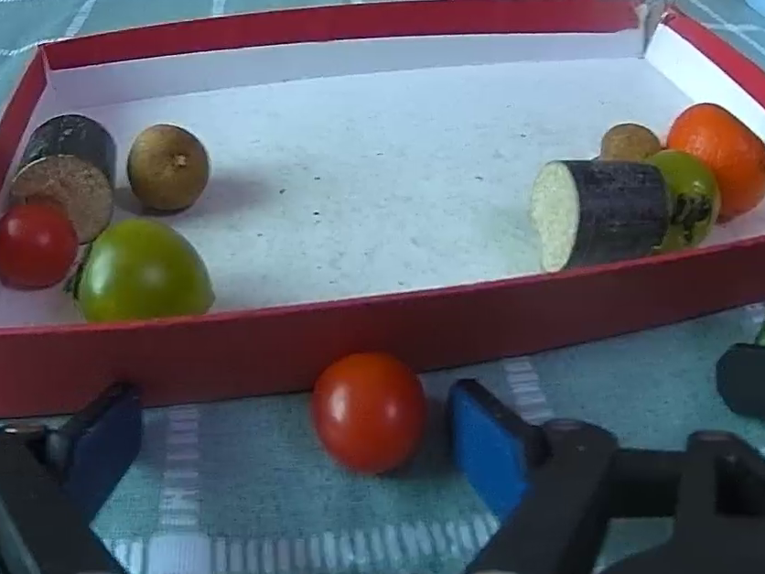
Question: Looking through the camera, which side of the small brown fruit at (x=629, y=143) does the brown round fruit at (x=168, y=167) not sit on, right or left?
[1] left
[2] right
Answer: 2

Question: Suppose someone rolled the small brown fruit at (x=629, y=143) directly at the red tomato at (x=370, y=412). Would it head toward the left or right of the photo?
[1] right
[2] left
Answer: 2

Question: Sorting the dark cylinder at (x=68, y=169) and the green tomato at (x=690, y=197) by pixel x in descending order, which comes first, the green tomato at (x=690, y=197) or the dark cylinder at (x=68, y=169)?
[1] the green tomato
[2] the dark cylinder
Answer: 1

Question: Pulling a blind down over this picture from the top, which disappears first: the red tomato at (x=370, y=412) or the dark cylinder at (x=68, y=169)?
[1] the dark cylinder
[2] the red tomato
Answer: 1

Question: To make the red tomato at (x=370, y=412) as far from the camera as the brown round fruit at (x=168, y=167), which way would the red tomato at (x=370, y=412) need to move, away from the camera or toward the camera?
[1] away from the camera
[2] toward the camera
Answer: 1

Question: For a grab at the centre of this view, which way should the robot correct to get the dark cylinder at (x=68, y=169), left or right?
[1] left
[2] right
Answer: 1

